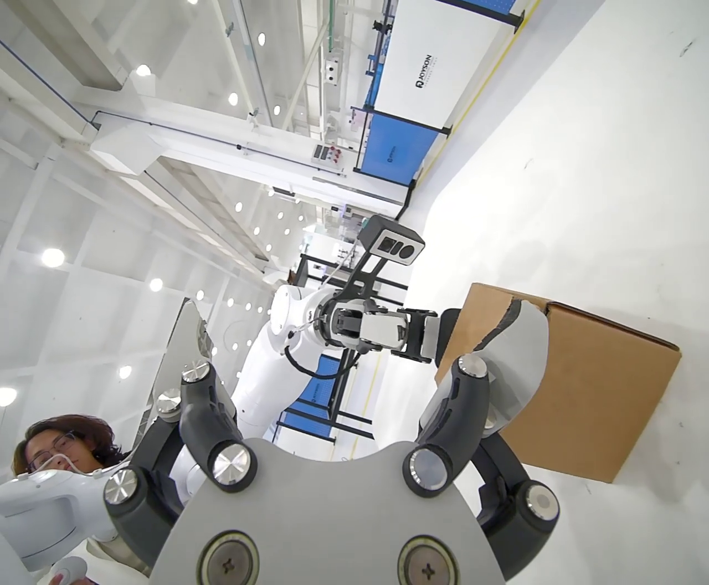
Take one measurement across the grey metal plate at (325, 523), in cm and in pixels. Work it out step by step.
Actual span: about 5.6 cm
Edge pixels: (183, 511), (471, 511)
Span in pixels = 471 - 183 = 288 px
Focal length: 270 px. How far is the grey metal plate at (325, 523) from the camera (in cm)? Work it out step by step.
Depth = focal length * actual span / span in pixels = 270 * 5.6 / 288 = 5.2 cm
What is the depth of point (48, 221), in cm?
247.9
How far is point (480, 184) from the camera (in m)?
0.413
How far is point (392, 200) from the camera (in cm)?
404.7
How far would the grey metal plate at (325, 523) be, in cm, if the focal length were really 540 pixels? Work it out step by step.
Depth = focal length * actual span / span in pixels = 540 * 5.6 / 288 = 10.5 cm
